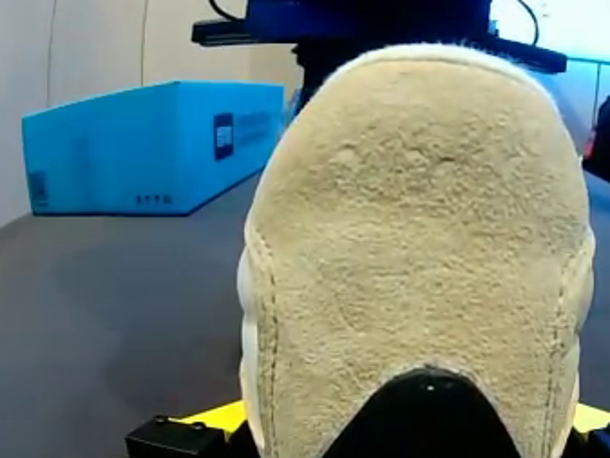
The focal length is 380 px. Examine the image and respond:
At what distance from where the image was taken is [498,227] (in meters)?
0.057

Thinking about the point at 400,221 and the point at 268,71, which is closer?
the point at 400,221

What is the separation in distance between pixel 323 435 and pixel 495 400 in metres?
0.032

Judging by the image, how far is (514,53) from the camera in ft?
0.384

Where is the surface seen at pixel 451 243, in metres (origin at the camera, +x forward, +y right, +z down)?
(0.058, 0.023, 0.002)

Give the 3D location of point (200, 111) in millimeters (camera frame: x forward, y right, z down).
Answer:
(408, -123, -130)

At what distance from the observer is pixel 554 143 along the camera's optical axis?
2.17 inches

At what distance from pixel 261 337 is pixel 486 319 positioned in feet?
0.133

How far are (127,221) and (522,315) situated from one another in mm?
420

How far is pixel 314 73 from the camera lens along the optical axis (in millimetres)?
130

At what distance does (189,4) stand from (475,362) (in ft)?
9.299

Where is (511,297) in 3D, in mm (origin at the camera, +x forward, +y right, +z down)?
(57, 34, 12)

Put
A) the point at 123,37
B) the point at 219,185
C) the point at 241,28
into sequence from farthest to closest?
the point at 123,37
the point at 219,185
the point at 241,28

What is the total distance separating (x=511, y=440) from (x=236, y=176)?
0.500 m

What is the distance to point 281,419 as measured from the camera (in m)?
0.066

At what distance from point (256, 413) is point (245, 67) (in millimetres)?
2887

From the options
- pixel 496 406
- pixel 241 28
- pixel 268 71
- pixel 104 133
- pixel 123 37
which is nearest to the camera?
pixel 496 406

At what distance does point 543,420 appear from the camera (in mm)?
55

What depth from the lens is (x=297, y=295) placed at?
0.219 feet

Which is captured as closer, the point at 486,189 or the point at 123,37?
the point at 486,189

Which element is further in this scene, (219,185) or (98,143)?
(219,185)

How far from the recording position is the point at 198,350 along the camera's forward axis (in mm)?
185

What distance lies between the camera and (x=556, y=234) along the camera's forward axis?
0.057 meters
